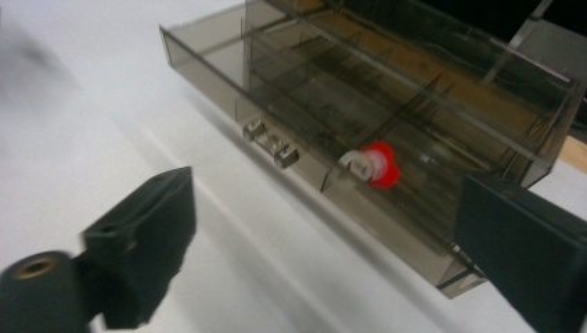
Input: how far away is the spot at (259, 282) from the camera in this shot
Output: Approx. 19.6cm
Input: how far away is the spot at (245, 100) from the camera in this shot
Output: Approx. 16.8cm
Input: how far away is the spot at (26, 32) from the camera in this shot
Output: Approx. 33.1cm
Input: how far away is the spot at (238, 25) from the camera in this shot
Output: Approx. 24.7cm
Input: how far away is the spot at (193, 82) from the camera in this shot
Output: Approx. 20.5cm
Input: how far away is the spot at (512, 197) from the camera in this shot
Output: Approx. 7.3cm
